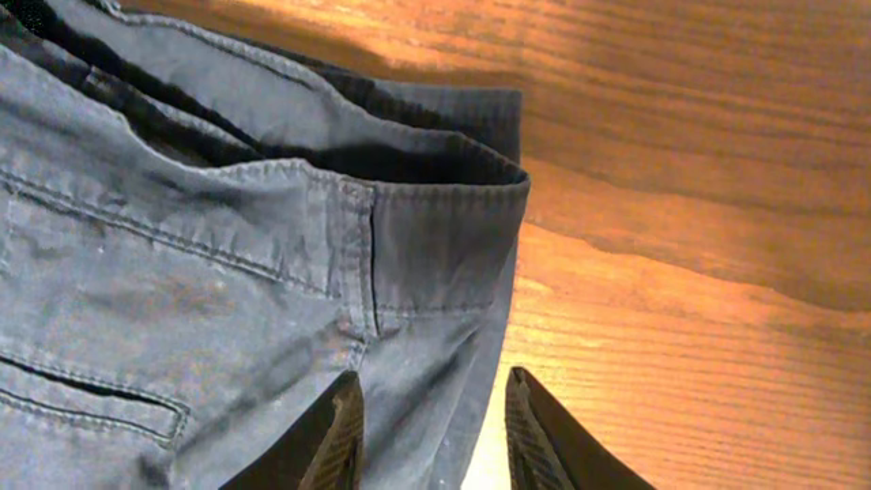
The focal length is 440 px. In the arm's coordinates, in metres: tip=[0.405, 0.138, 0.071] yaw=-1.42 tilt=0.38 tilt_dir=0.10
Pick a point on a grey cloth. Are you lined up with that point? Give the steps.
Grey cloth: pixel (264, 202)
Where the gripper would land: (428, 326)
Gap right in the image ≈ -0.062 m
Gap up in the image ≈ 0.047 m
Image right, in the arm's axes = (cos(yaw), sin(yaw)) = (cos(-1.42), sin(-1.42)) = (0.150, -0.989)
Image up, in the arm's axes = (-sin(yaw), cos(yaw)) = (0.989, 0.150)
Move = gap right × image right + gap up × image up = -0.062 × (0.150, -0.989) + 0.047 × (0.989, 0.150) = (0.037, 0.068) m
Target = tip + move = (0.405, 0.138) + (0.037, 0.068) = (0.442, 0.206) m
Length of the move = √(0.037² + 0.068²) = 0.077 m
Lined up (within 0.02 m)? 0.077 ≥ 0.02, so no
